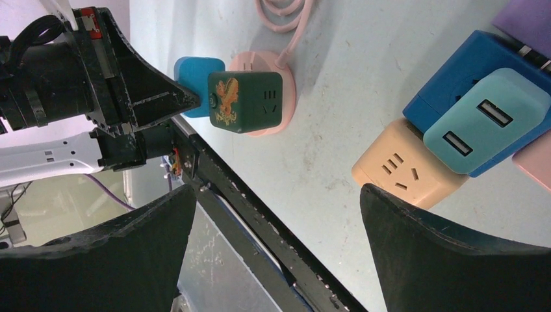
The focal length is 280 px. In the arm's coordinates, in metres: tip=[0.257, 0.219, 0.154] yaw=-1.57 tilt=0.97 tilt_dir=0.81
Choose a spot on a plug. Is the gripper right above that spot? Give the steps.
Plug: pixel (396, 165)
Where the gripper would land: (362, 158)
Gap right in the picture ≈ 0.025 m
Gap up in the picture ≈ 0.000 m
Picture right, in the arm's axes = (cos(yaw), sin(yaw)) = (cos(-1.57), sin(-1.57)) = (0.001, -1.000)
Picture up, in the arm's axes = (-sin(yaw), cos(yaw)) = (1.000, 0.001)
Move = gap right × picture right + gap up × picture up = 0.025 × (0.001, -1.000) + 0.000 × (1.000, 0.001) = (0.000, -0.025) m
New position = tip + move = (0.257, 0.219) + (0.000, -0.025) = (0.257, 0.194) m
Distance to move = √(0.000² + (-0.025)²) = 0.025 m
Lined up (within 0.02 m)? 0.025 ≥ 0.02, so no
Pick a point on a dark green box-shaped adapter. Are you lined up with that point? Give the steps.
Dark green box-shaped adapter: pixel (245, 103)
Where the gripper would land: (362, 158)
Gap right in the picture ≈ -0.110 m
Gap up in the picture ≈ 0.034 m
Picture right, in the arm's axes = (cos(yaw), sin(yaw)) = (cos(-1.57), sin(-1.57)) = (0.001, -1.000)
Picture up, in the arm's axes = (-sin(yaw), cos(yaw)) = (1.000, 0.001)
Move = gap right × picture right + gap up × picture up = -0.110 × (0.001, -1.000) + 0.034 × (1.000, 0.001) = (0.034, 0.110) m
New position = tip + move = (0.257, 0.219) + (0.034, 0.110) = (0.291, 0.329) m
Distance to move = √(0.034² + 0.110²) = 0.115 m
Lined up (within 0.02 m)? 0.115 ≥ 0.02, so no
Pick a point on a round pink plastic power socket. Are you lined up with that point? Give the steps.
Round pink plastic power socket: pixel (249, 61)
Where the gripper would land: (362, 158)
Gap right in the picture ≈ -0.167 m
Gap up in the picture ≈ 0.076 m
Picture right, in the arm's axes = (cos(yaw), sin(yaw)) = (cos(-1.57), sin(-1.57)) = (0.001, -1.000)
Picture up, in the arm's axes = (-sin(yaw), cos(yaw)) = (1.000, 0.001)
Move = gap right × picture right + gap up × picture up = -0.167 × (0.001, -1.000) + 0.076 × (1.000, 0.001) = (0.076, 0.167) m
New position = tip + move = (0.257, 0.219) + (0.076, 0.167) = (0.333, 0.386) m
Distance to move = √(0.076² + 0.167²) = 0.183 m
Lined up (within 0.02 m)? 0.183 ≥ 0.02, so no
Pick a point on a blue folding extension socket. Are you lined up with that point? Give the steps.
Blue folding extension socket: pixel (193, 68)
Where the gripper would land: (362, 158)
Gap right in the picture ≈ -0.185 m
Gap up in the picture ≈ 0.068 m
Picture right, in the arm's axes = (cos(yaw), sin(yaw)) = (cos(-1.57), sin(-1.57)) = (0.001, -1.000)
Picture up, in the arm's axes = (-sin(yaw), cos(yaw)) = (1.000, 0.001)
Move = gap right × picture right + gap up × picture up = -0.185 × (0.001, -1.000) + 0.068 × (1.000, 0.001) = (0.068, 0.185) m
New position = tip + move = (0.257, 0.219) + (0.068, 0.185) = (0.325, 0.404) m
Distance to move = √(0.068² + 0.185²) = 0.197 m
Lined up (within 0.02 m)? 0.197 ≥ 0.02, so no
